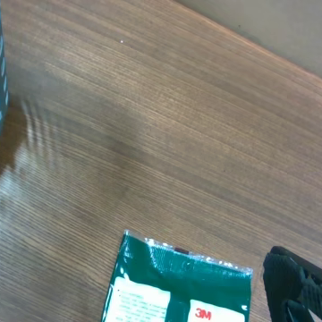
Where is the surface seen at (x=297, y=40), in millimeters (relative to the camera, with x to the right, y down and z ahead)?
(180, -162, 419)

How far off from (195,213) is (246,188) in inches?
2.82

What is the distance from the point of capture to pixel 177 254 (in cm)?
29.7

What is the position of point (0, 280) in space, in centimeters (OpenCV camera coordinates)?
(-14.5, 10.8, 24.3)

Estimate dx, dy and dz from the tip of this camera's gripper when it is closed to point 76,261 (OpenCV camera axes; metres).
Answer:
(-0.065, 0.062, 0.174)

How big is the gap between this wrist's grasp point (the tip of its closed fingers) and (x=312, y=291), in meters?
0.055

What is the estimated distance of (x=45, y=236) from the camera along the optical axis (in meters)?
0.267

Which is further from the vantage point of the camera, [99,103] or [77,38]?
[77,38]

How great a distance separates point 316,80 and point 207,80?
164mm

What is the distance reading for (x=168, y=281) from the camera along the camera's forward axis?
27.8 centimetres

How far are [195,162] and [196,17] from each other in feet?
0.730

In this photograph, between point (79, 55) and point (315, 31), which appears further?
point (315, 31)

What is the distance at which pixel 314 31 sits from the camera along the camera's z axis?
1.321ft

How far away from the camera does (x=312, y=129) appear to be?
1.347 feet

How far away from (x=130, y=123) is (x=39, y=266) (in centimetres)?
18.1

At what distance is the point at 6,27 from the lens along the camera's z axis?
13.14 inches

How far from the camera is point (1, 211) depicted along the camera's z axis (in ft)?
0.860

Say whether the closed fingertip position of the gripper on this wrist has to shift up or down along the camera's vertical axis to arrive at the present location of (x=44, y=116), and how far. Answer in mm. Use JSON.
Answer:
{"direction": "up", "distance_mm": 83}

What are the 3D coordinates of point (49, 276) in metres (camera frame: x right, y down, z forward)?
(-0.103, 0.107, 0.257)

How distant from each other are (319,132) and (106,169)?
0.285 meters

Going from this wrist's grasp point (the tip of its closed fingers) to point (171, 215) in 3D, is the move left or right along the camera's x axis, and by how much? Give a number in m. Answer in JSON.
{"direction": "right", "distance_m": 0.025}

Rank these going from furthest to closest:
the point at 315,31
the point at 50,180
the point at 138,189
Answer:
1. the point at 315,31
2. the point at 138,189
3. the point at 50,180

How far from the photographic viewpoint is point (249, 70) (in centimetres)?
41.6

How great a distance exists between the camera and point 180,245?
0.305 metres

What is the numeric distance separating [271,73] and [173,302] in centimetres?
32.5

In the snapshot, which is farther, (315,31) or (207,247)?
(315,31)

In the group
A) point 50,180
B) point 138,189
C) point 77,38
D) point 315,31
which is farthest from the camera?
point 315,31
